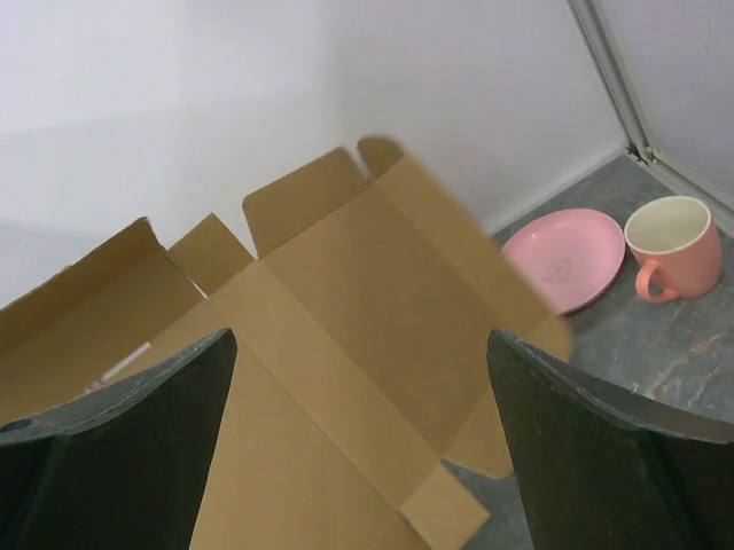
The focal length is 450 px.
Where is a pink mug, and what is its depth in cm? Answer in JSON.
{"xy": [671, 235], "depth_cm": 50.9}
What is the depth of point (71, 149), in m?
0.719
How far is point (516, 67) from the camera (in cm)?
68.2
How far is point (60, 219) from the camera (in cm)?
79.1
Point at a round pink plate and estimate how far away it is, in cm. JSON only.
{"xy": [567, 252], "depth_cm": 67.5}
